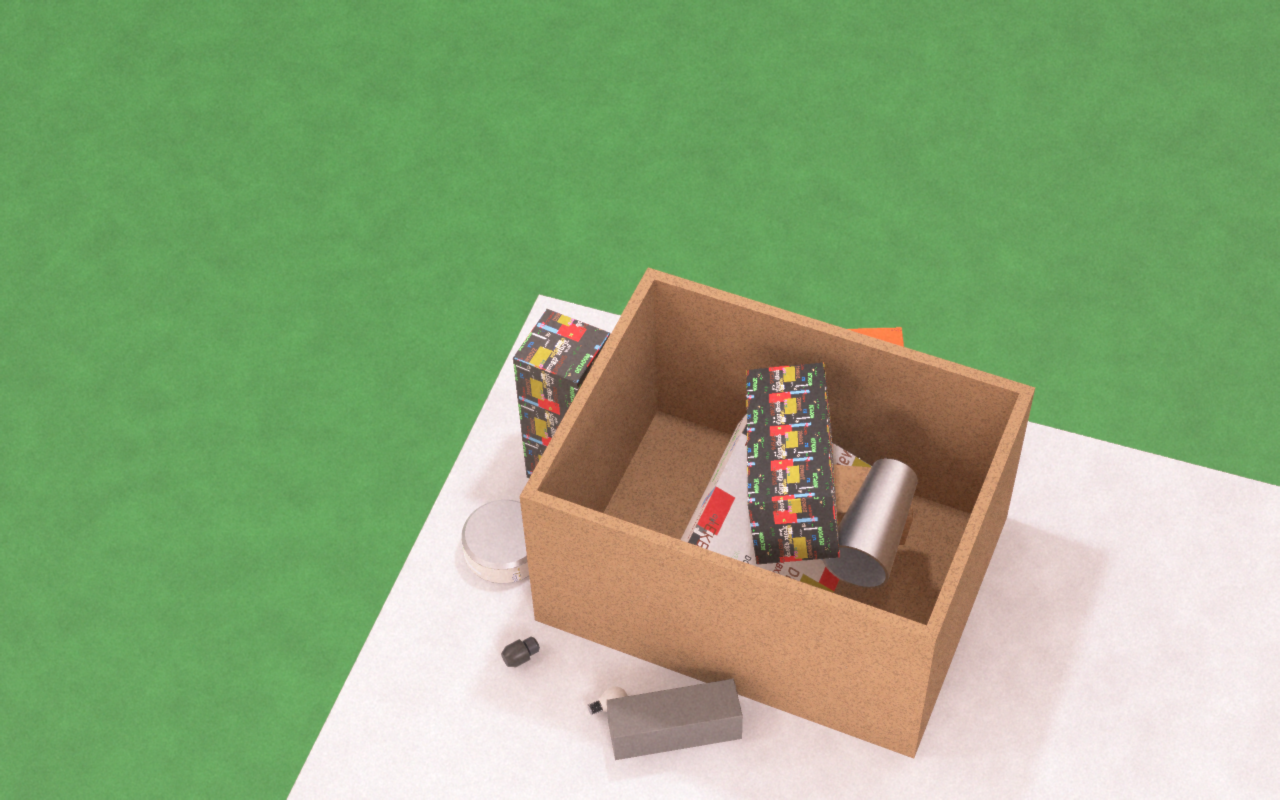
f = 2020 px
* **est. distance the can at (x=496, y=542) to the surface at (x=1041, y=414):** 143 cm
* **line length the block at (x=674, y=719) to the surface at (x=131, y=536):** 148 cm
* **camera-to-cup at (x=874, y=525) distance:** 188 cm
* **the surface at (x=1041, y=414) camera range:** 323 cm
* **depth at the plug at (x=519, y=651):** 198 cm
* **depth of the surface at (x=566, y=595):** 196 cm
